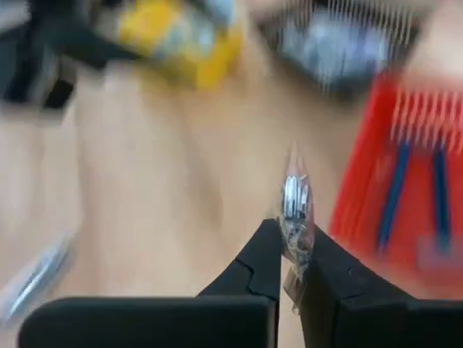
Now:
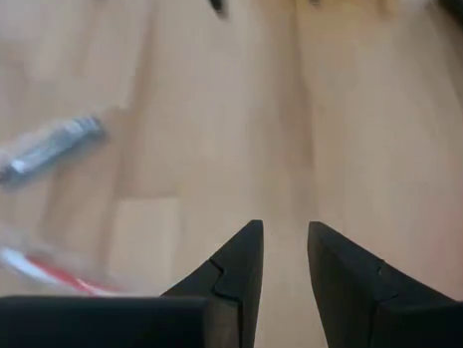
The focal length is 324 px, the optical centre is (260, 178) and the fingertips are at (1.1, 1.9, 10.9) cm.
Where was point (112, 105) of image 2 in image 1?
[73, 226]
